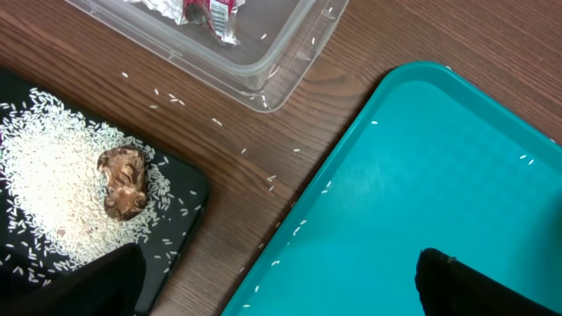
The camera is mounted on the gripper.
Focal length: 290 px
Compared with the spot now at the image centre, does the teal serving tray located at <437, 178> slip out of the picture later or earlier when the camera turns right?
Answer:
Later.
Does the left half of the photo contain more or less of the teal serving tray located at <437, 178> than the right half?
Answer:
Less.
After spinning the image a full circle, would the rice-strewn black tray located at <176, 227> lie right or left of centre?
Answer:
Left.
